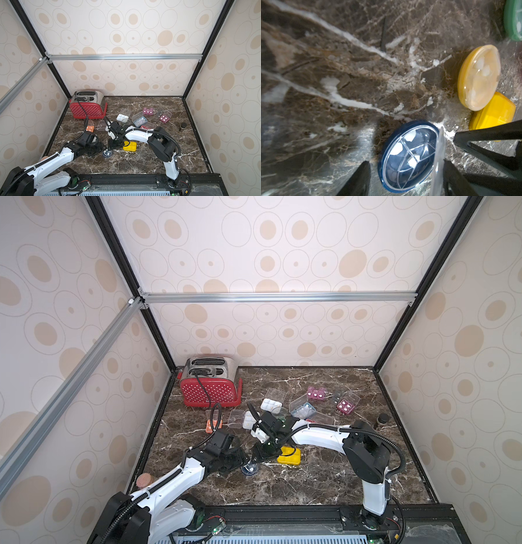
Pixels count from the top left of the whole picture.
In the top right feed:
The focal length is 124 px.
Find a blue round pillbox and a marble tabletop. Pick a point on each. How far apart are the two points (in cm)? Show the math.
Blue round pillbox: pixel (408, 156), depth ≈ 13.3 cm
Marble tabletop: pixel (326, 64), depth ≈ 8.3 cm
Gap in the image plane ≈ 9.7 cm
Depth gap = 13.3 - 8.3 = 5.0 cm
Distance = sqrt(gap in the image plane^2 + depth gap^2) = sqrt(9.7^2 + 5.0^2) = 10.9 cm
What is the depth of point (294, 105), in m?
0.080
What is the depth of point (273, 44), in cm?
6.9
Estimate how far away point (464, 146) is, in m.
0.137
